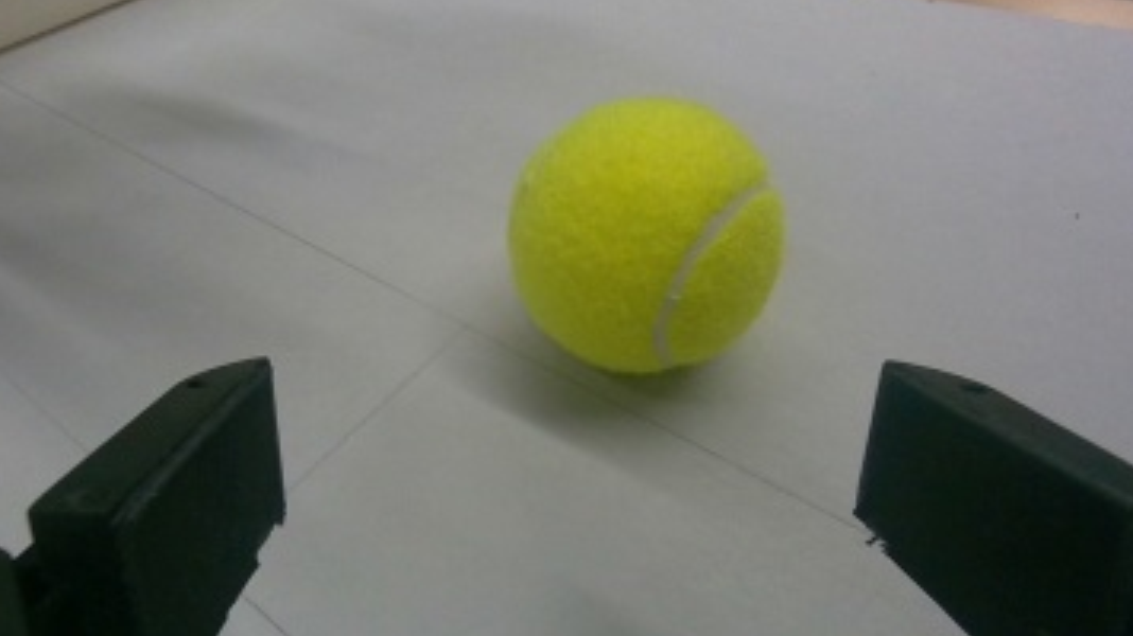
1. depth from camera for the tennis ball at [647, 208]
14.2cm.
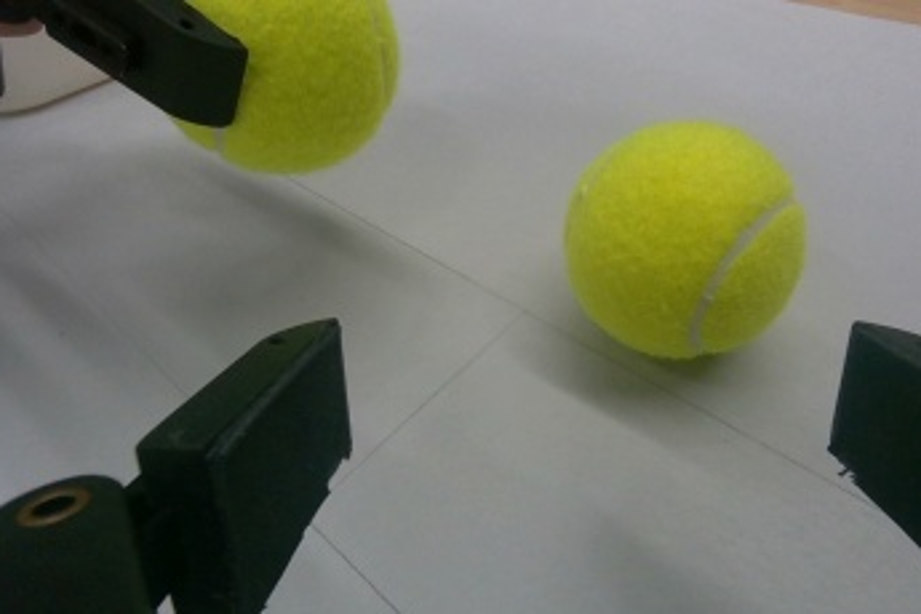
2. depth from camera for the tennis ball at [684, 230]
13.7cm.
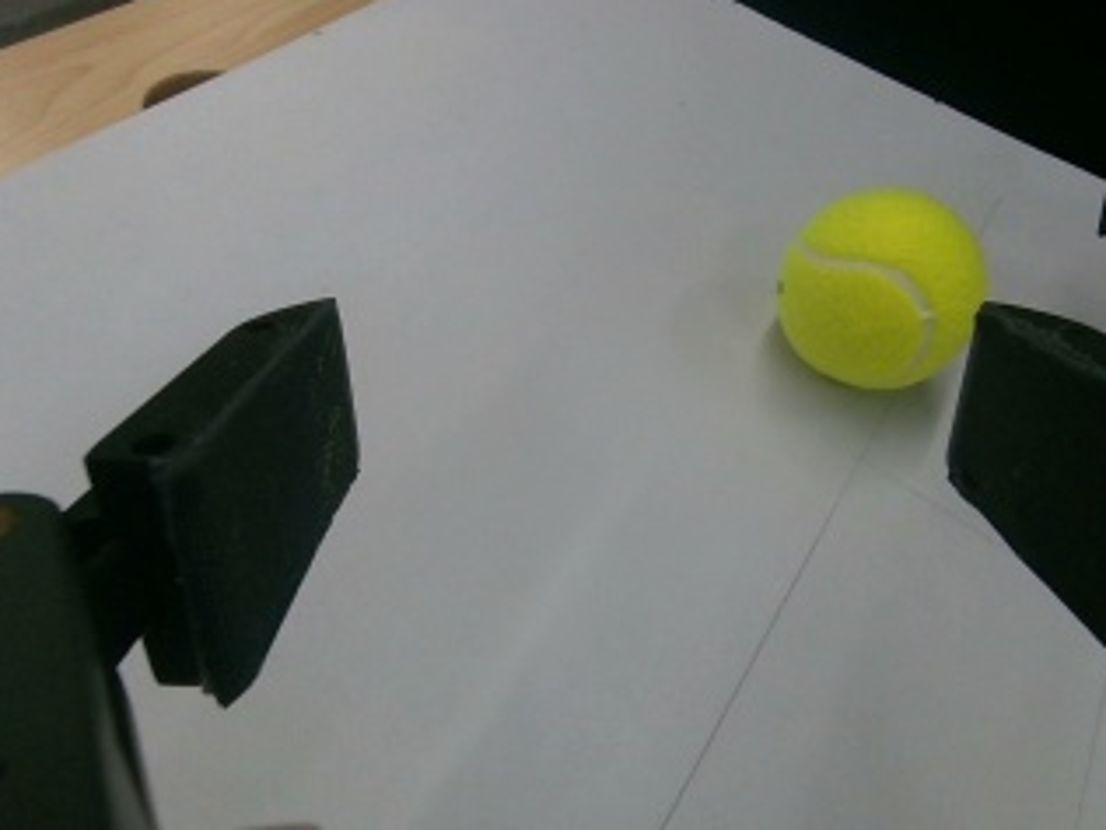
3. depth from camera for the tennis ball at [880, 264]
22.9cm.
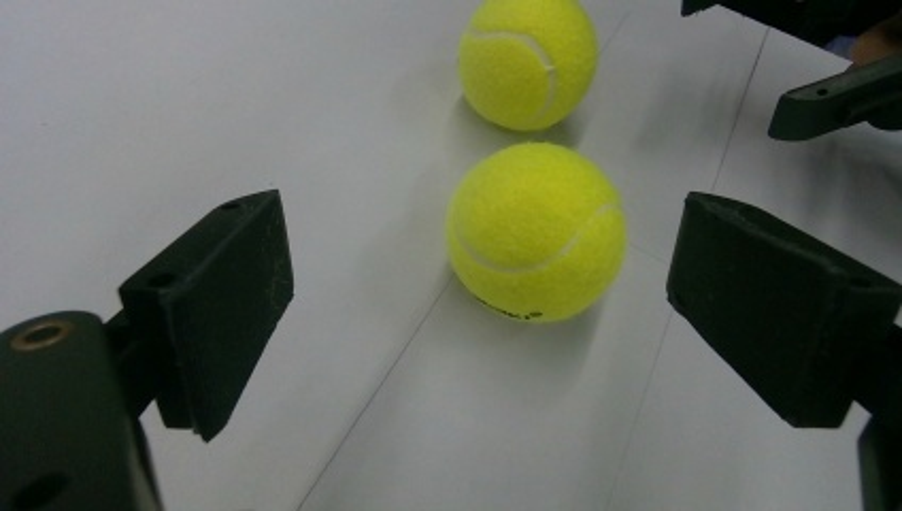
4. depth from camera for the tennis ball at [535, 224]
14.6cm.
